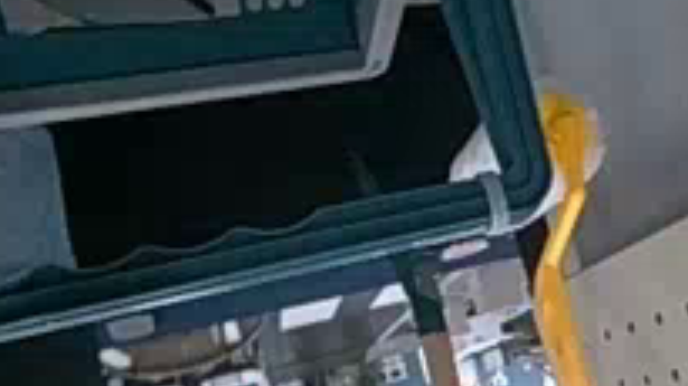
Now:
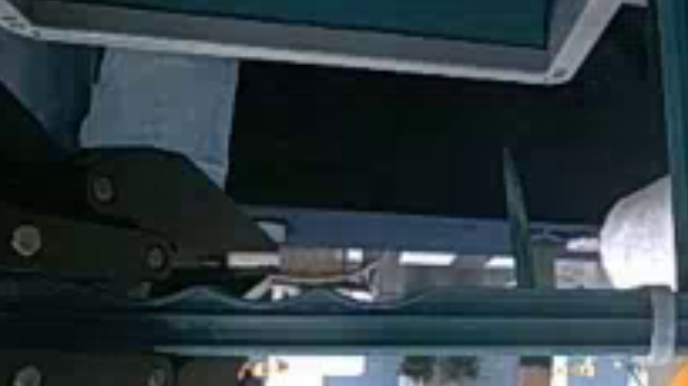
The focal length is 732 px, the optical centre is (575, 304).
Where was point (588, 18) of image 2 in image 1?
[385, 11]
